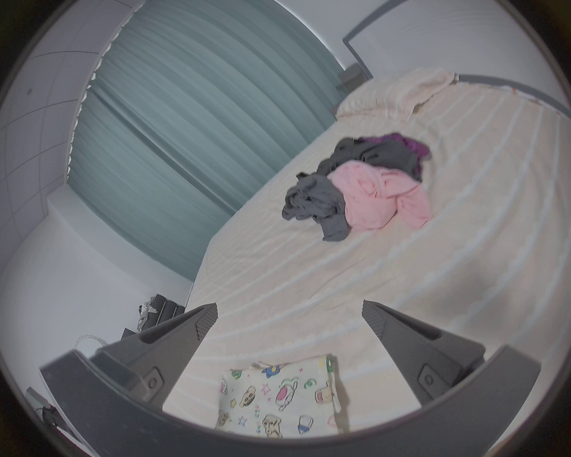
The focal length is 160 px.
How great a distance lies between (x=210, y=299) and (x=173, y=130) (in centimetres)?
147.0

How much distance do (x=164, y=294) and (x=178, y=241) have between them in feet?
2.769

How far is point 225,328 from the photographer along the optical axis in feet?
1.473

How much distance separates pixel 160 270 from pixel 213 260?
1749mm

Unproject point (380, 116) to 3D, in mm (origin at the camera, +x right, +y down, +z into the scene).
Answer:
(413, -484, 522)

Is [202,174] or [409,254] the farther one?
[202,174]

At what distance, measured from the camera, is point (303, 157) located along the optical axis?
0.941 m

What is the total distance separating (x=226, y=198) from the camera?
155.0cm

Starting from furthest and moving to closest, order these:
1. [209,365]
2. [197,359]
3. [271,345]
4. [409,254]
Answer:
[197,359] → [209,365] → [271,345] → [409,254]

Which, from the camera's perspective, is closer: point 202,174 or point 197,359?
point 197,359

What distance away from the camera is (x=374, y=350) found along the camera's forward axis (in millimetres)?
172

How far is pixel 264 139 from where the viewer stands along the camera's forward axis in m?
1.271

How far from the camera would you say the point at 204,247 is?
1.940 metres

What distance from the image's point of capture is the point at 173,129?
1084 mm

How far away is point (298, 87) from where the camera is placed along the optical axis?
3.411ft

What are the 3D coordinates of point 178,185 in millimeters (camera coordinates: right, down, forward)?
(-1133, -452, 1417)

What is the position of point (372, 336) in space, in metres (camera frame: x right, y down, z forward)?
(0.132, 0.163, 0.188)

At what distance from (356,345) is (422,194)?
0.277 metres

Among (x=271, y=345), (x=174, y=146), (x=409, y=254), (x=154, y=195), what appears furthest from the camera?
(x=154, y=195)

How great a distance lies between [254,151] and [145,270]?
87.05 inches

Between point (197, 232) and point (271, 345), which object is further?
point (197, 232)

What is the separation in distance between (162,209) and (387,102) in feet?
7.164

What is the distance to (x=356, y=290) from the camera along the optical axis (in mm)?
256
